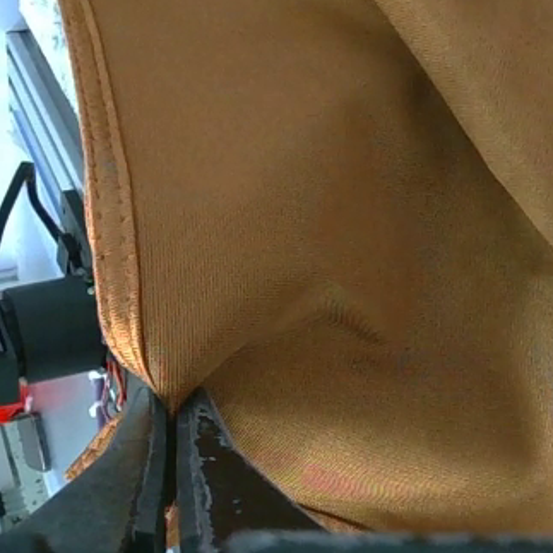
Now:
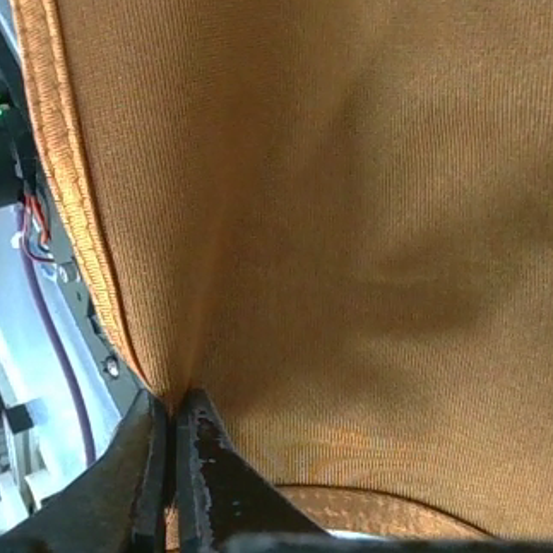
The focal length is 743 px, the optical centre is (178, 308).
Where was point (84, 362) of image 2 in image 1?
hidden
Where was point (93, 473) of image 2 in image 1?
on the gripper
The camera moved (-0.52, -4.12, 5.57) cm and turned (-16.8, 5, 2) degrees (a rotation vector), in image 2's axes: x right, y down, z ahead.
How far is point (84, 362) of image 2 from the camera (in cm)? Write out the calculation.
Same point in image 1: hidden, so can't triangulate
Depth: about 46.5 cm
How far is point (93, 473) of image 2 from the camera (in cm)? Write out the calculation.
Same point in image 1: it moves with the camera, so can't triangulate
Depth: about 9.6 cm
